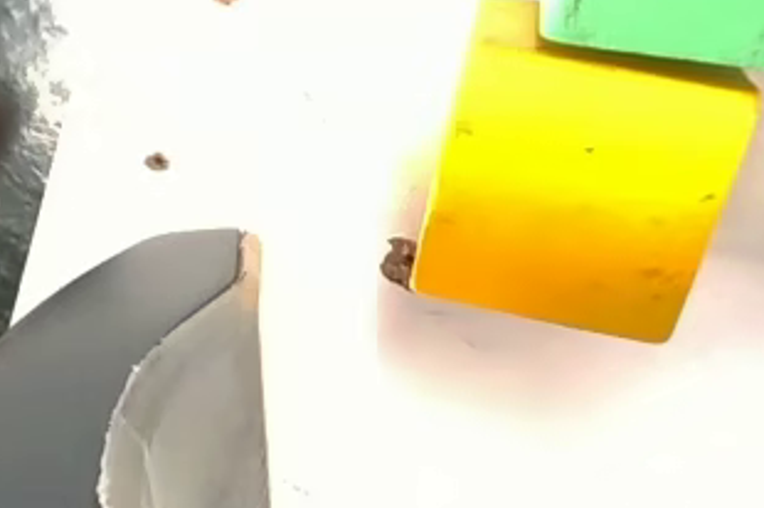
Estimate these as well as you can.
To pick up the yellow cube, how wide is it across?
40 millimeters.
